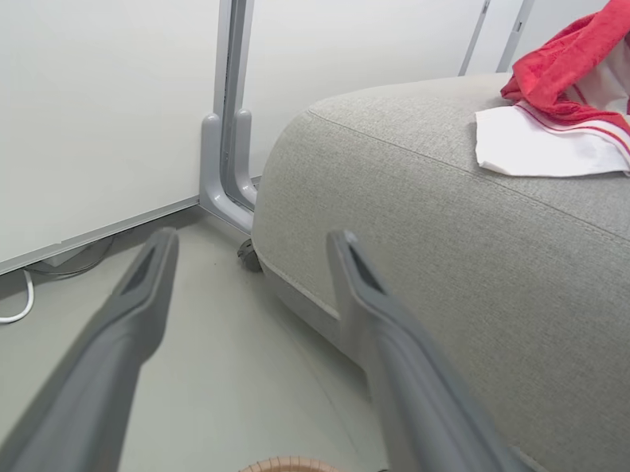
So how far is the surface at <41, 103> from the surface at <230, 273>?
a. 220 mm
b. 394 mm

b

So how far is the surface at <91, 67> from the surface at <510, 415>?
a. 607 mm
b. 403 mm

a

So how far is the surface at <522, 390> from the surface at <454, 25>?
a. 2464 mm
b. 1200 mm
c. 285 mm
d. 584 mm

b

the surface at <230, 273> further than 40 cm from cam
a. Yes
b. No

a

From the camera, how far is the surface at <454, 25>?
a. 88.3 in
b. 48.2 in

b

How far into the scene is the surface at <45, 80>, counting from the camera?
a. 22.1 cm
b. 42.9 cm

b

